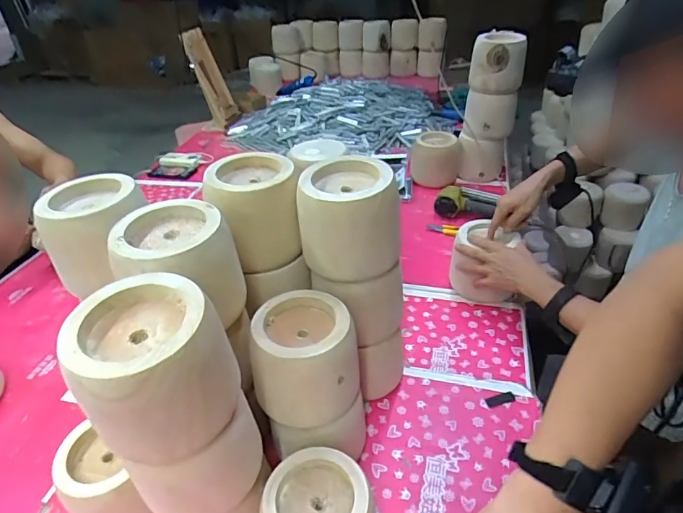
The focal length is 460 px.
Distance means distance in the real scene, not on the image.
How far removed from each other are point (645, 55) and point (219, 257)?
622 mm

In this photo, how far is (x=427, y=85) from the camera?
2.017 metres

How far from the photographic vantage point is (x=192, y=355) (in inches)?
14.97

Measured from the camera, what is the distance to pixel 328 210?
54.7cm

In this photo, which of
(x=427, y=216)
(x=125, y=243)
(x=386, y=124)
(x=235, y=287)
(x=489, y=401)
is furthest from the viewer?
(x=386, y=124)

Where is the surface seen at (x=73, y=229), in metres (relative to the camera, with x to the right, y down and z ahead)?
(-0.320, -0.032, 0.546)

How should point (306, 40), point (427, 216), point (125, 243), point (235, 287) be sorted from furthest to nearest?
point (306, 40) → point (427, 216) → point (235, 287) → point (125, 243)

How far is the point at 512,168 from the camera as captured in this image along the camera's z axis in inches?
91.85

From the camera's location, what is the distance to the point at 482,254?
865 mm

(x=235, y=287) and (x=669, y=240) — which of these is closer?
(x=235, y=287)

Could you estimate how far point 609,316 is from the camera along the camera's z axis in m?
0.385

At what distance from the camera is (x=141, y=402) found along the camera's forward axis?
36.0 cm

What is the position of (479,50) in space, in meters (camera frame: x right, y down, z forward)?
(0.352, -0.525, 1.168)

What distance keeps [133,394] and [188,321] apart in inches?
2.73

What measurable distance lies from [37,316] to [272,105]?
3.726ft

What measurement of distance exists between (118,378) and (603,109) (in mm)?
767

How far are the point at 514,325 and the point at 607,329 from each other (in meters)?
0.527

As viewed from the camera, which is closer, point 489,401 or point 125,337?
point 125,337

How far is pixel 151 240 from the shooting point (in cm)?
51.3

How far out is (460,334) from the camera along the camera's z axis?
880mm

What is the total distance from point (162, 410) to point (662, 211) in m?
0.787

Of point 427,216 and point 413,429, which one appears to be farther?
point 427,216

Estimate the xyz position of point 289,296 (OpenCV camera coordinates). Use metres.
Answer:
(-0.068, 0.052, 0.590)
